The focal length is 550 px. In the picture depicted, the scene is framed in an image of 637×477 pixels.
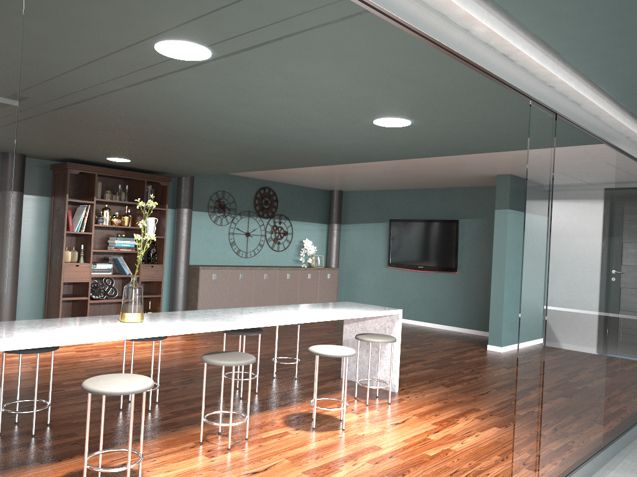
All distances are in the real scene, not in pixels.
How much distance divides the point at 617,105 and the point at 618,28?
1131 millimetres

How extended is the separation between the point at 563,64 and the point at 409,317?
23.0 ft

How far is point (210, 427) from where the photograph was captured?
11.6 ft

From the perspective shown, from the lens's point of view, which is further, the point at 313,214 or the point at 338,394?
the point at 313,214

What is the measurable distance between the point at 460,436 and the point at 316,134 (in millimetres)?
2341

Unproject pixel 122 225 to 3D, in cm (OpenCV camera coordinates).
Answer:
(-242, -17, 684)

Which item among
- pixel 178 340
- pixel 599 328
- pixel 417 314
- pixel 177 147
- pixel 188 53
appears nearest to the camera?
pixel 188 53

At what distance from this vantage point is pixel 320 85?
9.38ft

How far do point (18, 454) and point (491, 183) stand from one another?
6.70 metres

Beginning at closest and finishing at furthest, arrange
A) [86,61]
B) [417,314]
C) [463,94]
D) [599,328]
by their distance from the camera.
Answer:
[86,61]
[463,94]
[599,328]
[417,314]

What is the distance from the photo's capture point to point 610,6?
5.89 ft

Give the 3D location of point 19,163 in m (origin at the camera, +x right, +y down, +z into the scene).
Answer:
(-3.29, -0.82, 6.07)

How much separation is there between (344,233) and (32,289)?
17.5ft

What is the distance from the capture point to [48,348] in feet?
10.7

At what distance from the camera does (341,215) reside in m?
10.2

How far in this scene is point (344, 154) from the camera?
498cm

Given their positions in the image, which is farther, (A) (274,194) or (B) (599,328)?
(A) (274,194)

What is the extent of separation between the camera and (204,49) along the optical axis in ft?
7.88

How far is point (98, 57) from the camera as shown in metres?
2.60

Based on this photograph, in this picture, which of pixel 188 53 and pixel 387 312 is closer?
pixel 188 53

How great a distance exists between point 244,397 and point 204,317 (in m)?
1.00

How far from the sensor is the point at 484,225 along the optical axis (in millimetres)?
8236

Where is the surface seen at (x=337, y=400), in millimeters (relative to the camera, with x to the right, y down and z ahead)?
(131, 1120, 3812)
